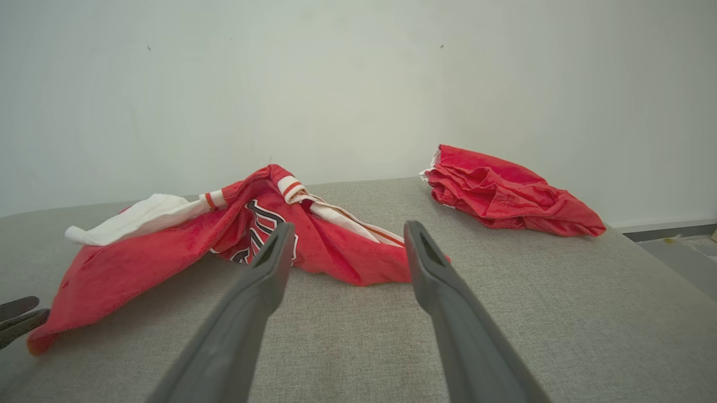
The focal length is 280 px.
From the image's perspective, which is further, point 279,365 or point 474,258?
point 474,258

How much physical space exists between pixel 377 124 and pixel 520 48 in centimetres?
31.5

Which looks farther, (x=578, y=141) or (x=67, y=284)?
(x=578, y=141)

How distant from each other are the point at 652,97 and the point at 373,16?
0.640 metres

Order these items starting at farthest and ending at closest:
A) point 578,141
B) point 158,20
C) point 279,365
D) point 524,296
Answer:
point 578,141, point 158,20, point 524,296, point 279,365

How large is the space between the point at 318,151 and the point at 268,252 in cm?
54.9

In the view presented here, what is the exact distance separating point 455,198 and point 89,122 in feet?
2.500

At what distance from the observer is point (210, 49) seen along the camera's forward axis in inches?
20.04

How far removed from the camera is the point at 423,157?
0.624 m

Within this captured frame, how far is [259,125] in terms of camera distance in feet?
1.900

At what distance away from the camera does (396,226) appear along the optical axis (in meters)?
0.320

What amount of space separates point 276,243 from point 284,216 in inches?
5.68

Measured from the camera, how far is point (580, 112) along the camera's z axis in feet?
1.902

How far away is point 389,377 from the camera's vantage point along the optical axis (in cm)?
17.8

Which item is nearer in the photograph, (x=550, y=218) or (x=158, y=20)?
(x=550, y=218)

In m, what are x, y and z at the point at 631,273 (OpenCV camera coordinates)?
(0.259, 0.049, 0.245)

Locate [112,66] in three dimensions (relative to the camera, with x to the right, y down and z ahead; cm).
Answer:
(-48.8, -31.0, 51.4)

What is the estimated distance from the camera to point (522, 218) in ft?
0.960

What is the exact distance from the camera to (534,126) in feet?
1.952

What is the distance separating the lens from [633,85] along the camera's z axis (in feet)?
1.811

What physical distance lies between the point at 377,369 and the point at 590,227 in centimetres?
27.7

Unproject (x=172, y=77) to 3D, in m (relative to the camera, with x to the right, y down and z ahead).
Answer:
(-0.372, -0.289, 0.529)

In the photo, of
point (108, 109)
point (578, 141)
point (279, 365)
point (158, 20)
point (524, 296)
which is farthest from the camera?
point (578, 141)
